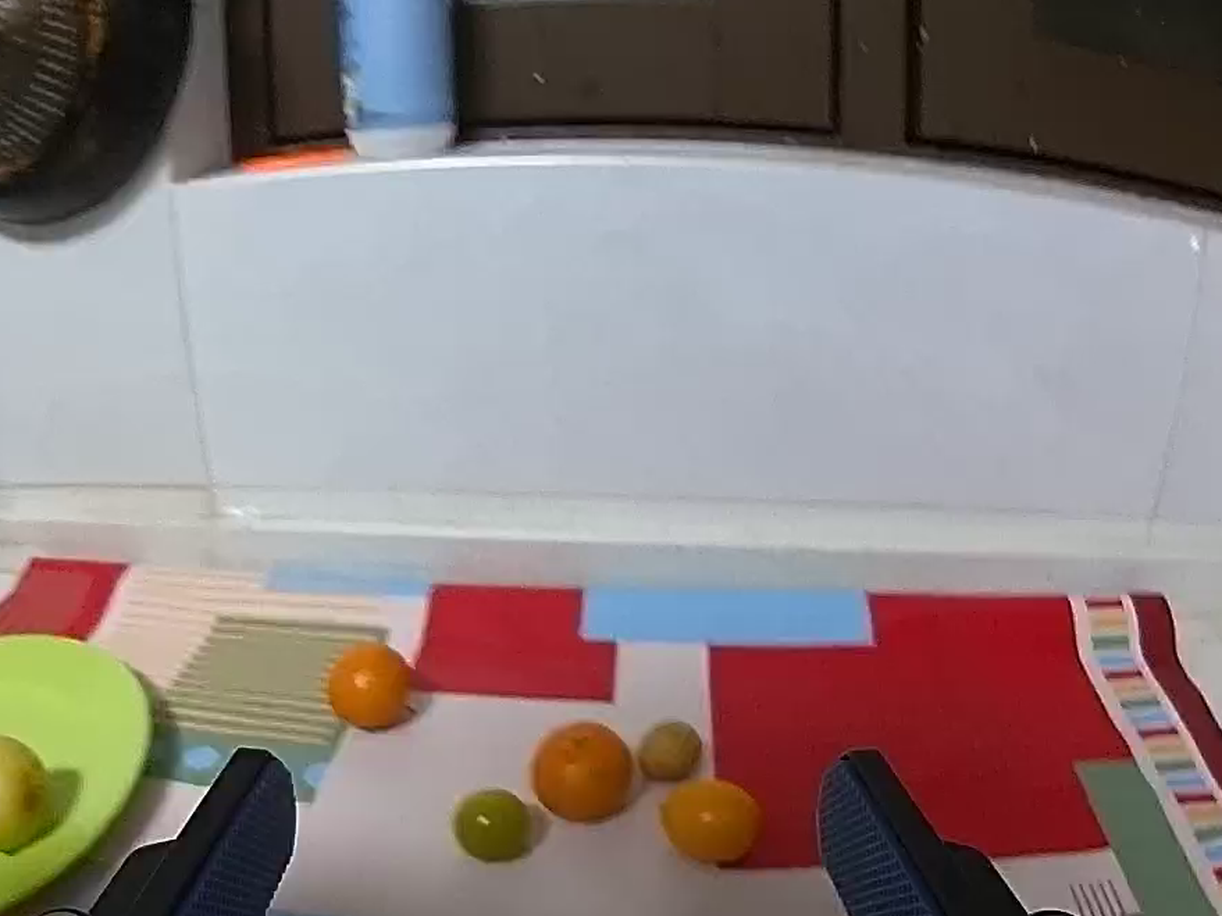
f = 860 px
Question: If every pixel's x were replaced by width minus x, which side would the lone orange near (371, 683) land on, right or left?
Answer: Right.

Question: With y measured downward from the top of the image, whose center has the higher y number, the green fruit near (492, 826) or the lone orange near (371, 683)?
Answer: The green fruit.

